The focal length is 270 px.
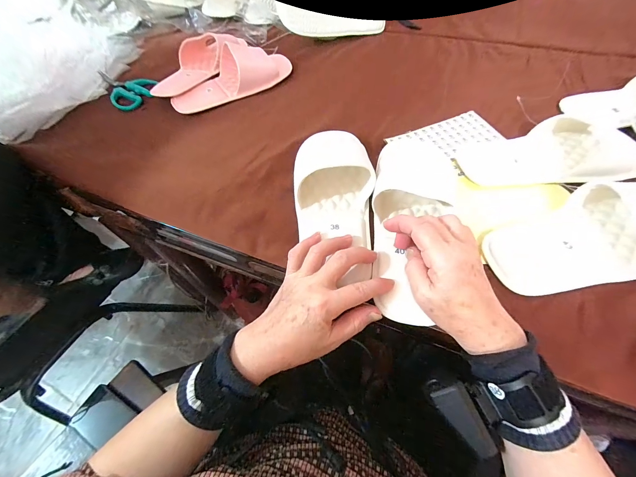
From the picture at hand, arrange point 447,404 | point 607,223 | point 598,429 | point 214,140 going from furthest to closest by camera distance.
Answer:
point 598,429, point 214,140, point 607,223, point 447,404

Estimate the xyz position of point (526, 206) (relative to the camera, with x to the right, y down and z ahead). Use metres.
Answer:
(0.249, -0.038, 0.322)

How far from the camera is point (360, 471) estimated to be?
26.6cm

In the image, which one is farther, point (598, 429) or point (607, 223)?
point (598, 429)

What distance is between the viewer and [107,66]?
21.23 inches

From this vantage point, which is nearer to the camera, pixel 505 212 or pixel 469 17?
pixel 505 212

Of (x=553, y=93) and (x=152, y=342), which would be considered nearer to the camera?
(x=553, y=93)

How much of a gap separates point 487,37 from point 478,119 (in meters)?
0.284

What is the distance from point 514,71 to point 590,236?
0.366 meters

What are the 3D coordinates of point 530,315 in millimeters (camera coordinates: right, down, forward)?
(210, 76, 266)

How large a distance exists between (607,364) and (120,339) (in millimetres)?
1397

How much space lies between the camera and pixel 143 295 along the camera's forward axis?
1.179 meters

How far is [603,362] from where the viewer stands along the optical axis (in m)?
0.245

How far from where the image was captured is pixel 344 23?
58.4 centimetres

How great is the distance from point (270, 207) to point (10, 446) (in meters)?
1.381

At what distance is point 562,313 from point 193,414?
360 mm

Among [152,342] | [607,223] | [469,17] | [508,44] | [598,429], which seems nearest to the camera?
[607,223]

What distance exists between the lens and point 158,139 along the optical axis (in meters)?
0.415

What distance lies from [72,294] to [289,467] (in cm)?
73.4

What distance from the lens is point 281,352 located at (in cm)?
23.7

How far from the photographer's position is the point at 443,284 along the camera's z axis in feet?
0.750

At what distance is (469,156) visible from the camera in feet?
1.236

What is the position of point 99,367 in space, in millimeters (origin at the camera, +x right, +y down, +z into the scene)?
(-841, 497, 1038)
